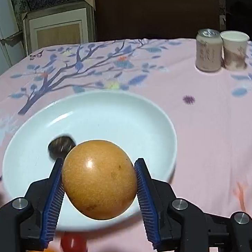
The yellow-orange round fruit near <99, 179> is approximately 4 cm in width.
